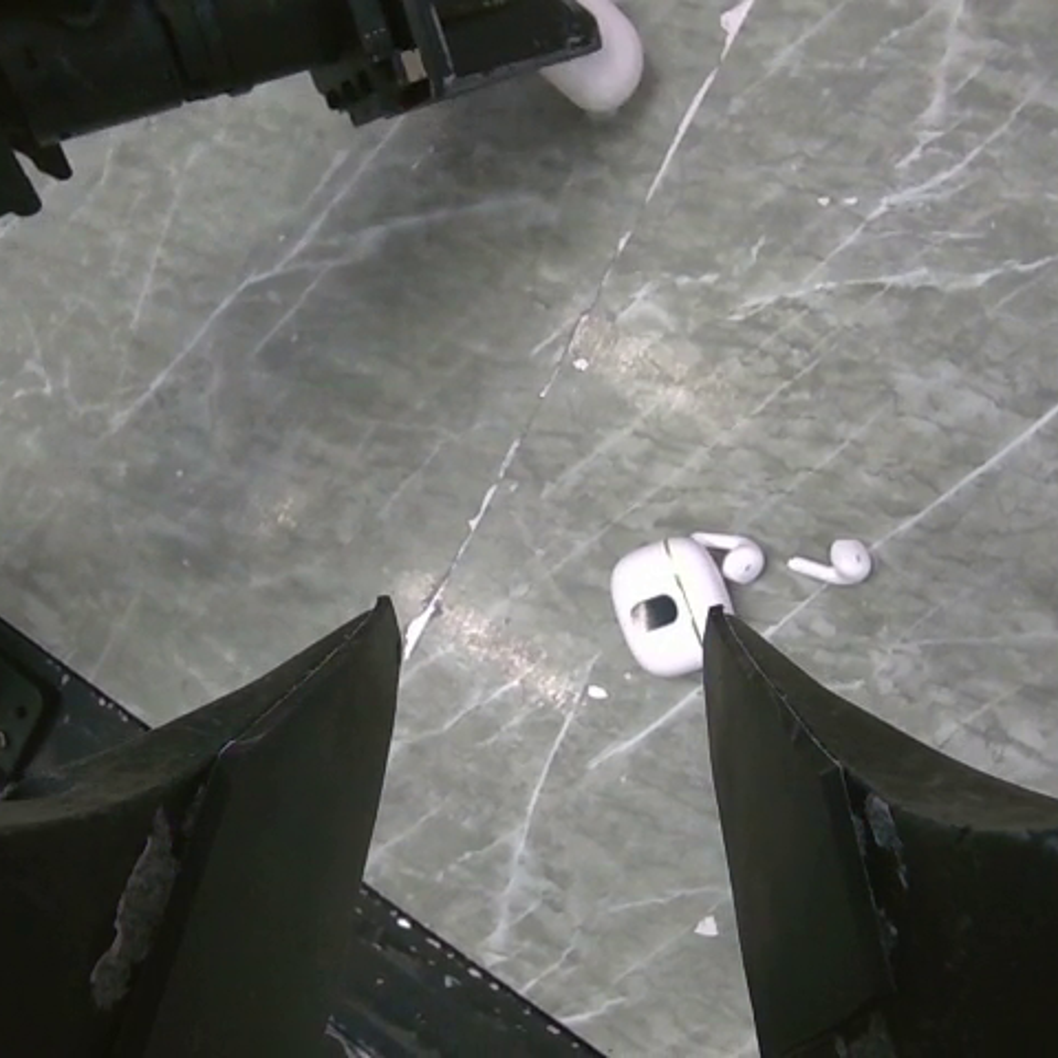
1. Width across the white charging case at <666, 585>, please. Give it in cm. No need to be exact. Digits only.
4
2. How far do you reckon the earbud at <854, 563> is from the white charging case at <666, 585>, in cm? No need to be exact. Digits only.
7
